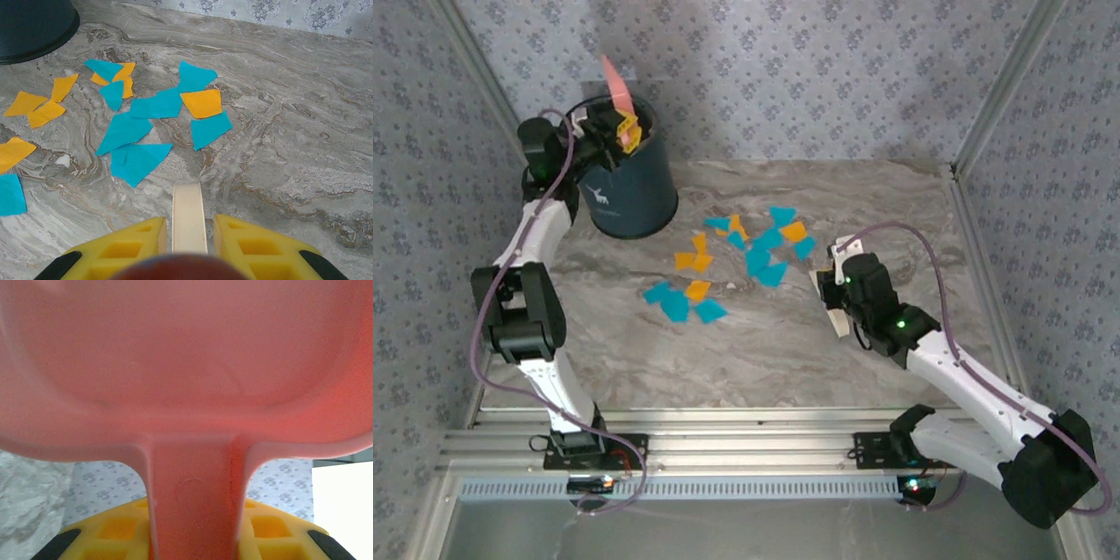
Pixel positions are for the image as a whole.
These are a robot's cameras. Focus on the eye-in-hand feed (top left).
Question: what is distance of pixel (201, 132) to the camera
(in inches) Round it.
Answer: approx. 13 inches

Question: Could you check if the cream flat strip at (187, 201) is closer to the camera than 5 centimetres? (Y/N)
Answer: N

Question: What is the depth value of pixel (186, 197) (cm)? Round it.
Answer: approx. 10 centimetres

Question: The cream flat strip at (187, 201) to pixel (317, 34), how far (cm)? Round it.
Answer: approx. 52 centimetres

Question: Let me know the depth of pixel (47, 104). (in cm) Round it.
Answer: approx. 37 centimetres

